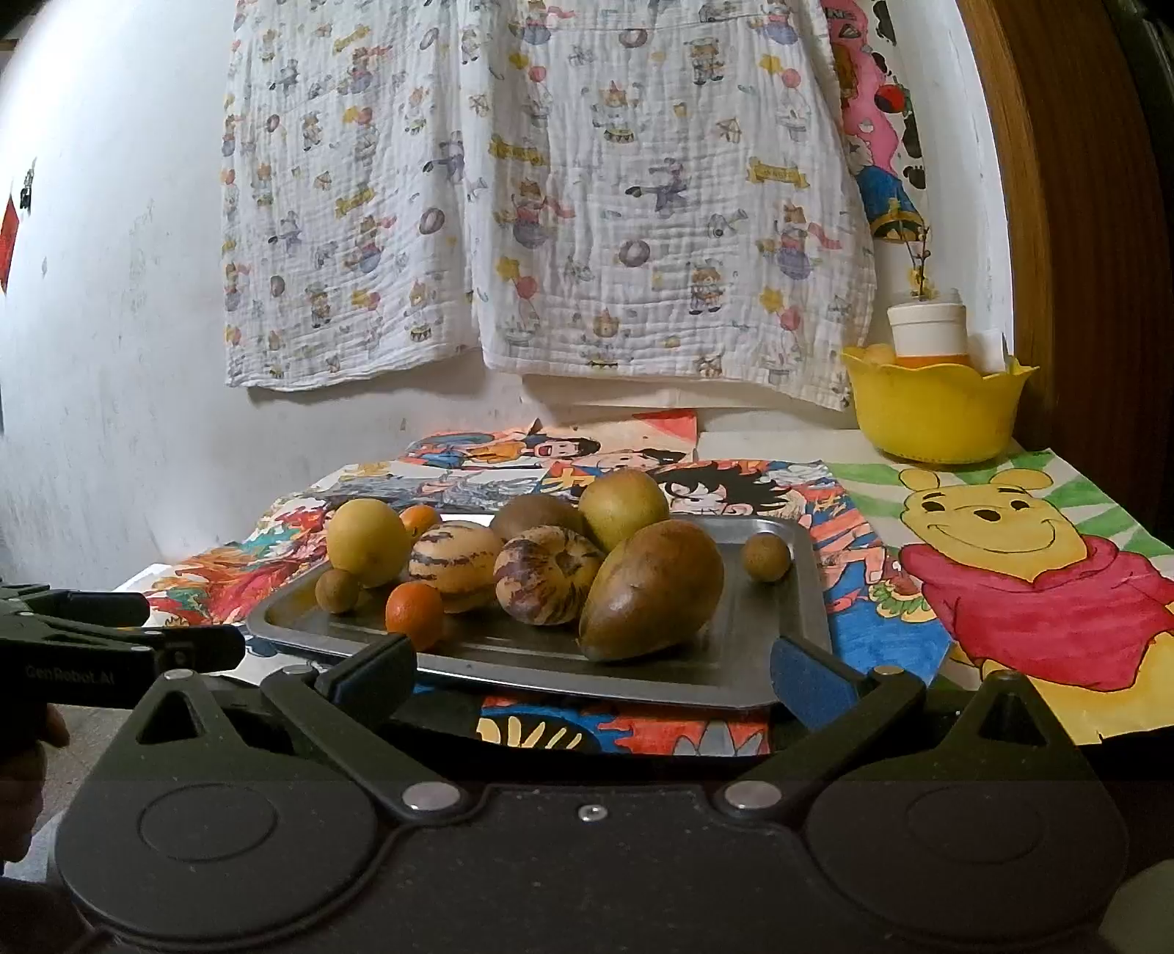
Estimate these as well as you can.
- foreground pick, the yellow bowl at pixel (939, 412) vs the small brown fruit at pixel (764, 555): The small brown fruit
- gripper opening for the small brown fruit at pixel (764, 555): 27 mm
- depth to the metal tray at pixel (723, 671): 218 mm
